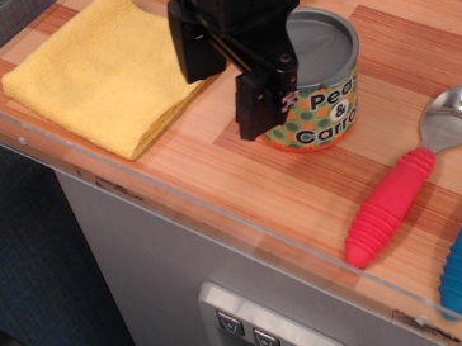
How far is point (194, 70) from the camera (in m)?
0.436
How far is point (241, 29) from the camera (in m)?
0.376
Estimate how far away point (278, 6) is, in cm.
38.8
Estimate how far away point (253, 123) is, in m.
0.391
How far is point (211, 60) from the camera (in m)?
0.440
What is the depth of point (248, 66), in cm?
38.5
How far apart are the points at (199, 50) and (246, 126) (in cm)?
6.0
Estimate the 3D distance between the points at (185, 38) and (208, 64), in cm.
2.9
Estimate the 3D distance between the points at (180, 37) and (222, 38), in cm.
3.0
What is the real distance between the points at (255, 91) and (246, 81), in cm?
0.7
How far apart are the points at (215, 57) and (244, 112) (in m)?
0.063
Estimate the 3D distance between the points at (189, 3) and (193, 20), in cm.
1.0
